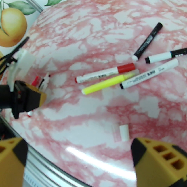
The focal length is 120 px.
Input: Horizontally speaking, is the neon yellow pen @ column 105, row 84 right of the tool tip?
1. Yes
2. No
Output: 1
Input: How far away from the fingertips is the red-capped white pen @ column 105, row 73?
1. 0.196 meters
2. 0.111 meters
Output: 1
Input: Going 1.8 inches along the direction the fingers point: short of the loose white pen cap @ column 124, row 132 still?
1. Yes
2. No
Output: 1
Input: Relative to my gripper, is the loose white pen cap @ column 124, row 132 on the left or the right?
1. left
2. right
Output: 2
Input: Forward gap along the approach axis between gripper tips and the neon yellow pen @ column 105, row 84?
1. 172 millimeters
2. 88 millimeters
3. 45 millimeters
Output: 1
